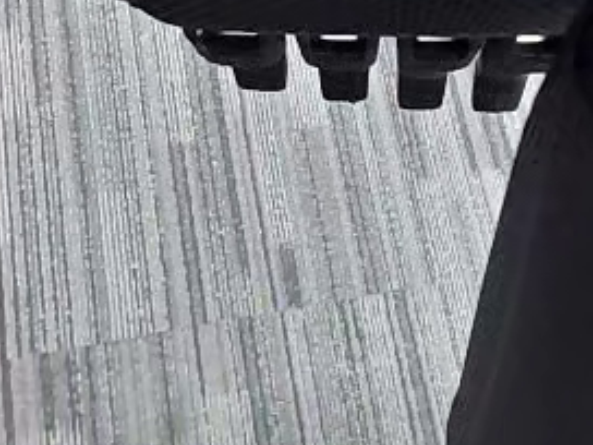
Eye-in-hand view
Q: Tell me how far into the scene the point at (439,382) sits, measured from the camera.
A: 0.54 m from the camera.
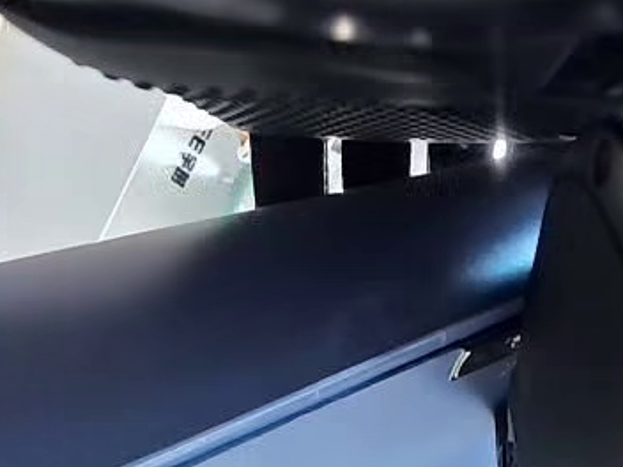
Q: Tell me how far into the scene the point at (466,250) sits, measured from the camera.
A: 0.09 m from the camera.
